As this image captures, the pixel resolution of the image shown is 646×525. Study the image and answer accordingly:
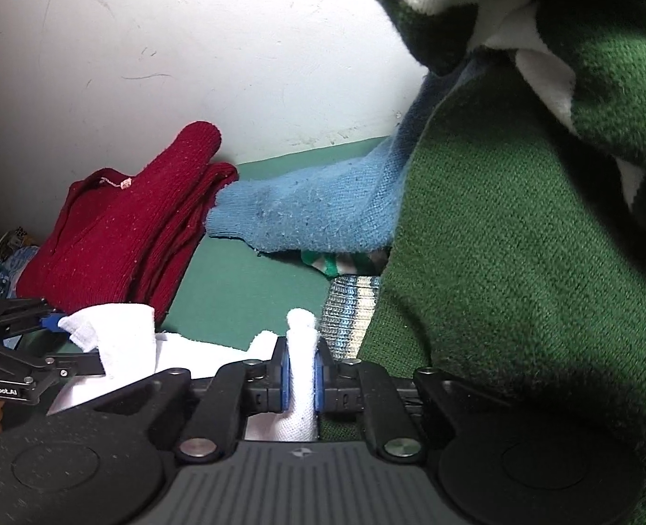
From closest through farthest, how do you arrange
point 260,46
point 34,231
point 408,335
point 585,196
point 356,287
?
point 585,196 → point 408,335 → point 356,287 → point 260,46 → point 34,231

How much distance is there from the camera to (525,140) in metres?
0.077

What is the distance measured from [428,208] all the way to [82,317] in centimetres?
23.5

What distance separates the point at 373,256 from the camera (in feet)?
0.519

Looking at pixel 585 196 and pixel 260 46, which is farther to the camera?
pixel 260 46

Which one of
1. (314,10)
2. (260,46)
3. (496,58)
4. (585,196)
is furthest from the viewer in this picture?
(260,46)

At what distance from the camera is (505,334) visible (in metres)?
0.076

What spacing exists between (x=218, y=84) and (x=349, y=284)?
0.724 ft

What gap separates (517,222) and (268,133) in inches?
10.84

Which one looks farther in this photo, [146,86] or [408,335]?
[146,86]

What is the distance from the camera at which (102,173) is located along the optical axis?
1.236 ft

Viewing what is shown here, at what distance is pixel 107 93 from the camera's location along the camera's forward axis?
30.2 cm

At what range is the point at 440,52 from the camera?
7.7cm

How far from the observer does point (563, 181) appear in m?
0.068

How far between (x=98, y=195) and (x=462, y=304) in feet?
1.387

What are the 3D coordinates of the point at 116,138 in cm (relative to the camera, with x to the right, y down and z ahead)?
(-25.2, -15.5, 35.7)

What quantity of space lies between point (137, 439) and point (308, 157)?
28.3 cm

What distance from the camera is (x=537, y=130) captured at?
0.074 metres

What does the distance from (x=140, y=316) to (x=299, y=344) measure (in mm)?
125

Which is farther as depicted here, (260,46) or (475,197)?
(260,46)

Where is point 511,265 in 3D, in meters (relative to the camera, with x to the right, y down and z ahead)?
(0.046, 0.001, 0.077)

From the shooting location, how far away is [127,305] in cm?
20.0

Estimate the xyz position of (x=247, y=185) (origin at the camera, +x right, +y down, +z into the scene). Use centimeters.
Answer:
(-6.4, -6.6, 29.0)
